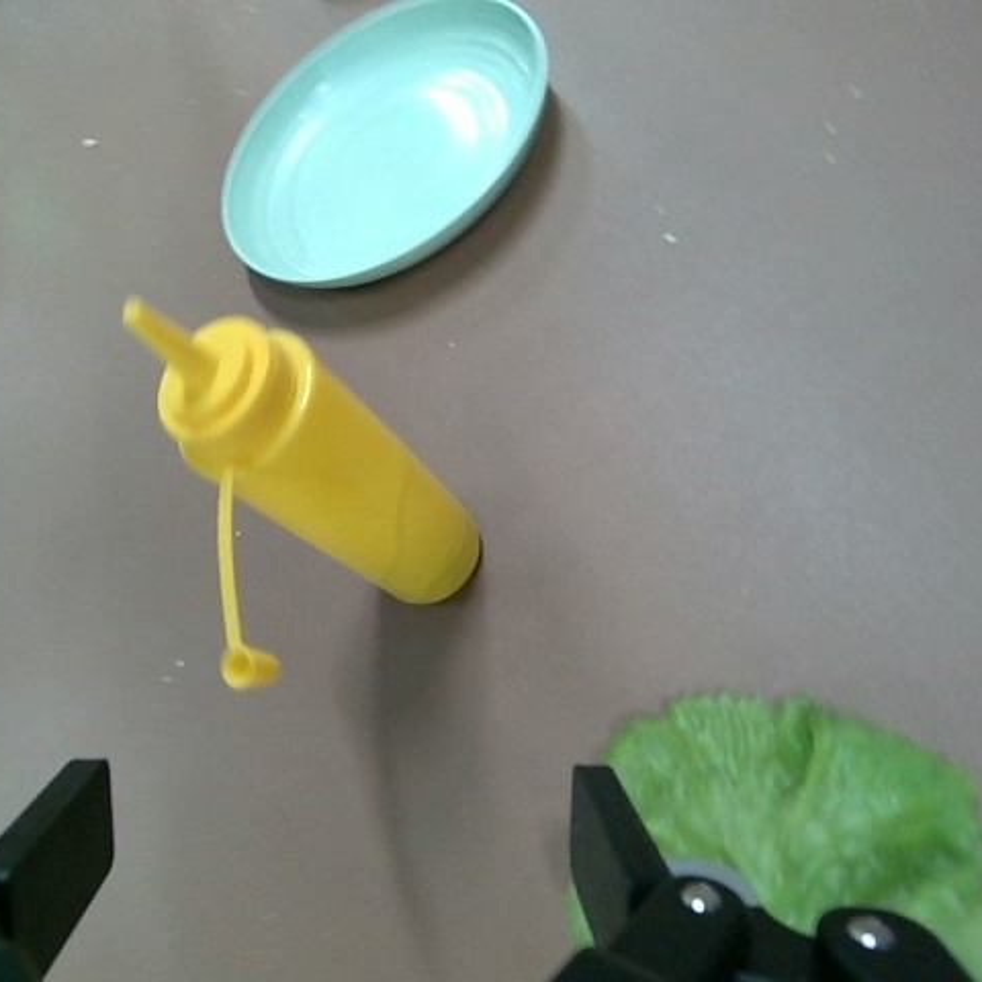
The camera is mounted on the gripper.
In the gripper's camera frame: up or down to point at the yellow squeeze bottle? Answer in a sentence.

For the fingers to point right at the yellow squeeze bottle, the wrist-cam view says move up.

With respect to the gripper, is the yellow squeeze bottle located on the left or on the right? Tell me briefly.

The yellow squeeze bottle lies to the gripper's left.

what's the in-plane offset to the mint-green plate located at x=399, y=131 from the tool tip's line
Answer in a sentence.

For a straight-on approach to the mint-green plate, shift the end effector 0.013 metres right and 0.232 metres up.

